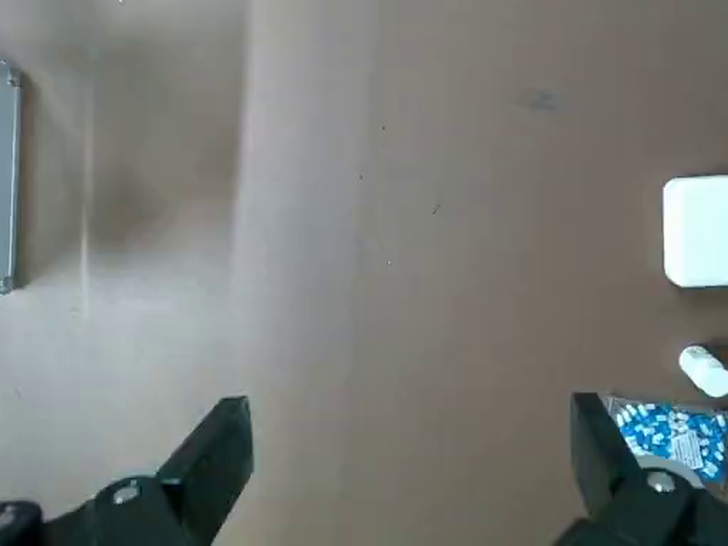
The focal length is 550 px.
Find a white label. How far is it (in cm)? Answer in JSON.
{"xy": [686, 445], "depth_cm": 58.5}
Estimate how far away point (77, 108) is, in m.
0.576
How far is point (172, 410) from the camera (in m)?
0.614
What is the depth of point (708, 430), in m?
0.585
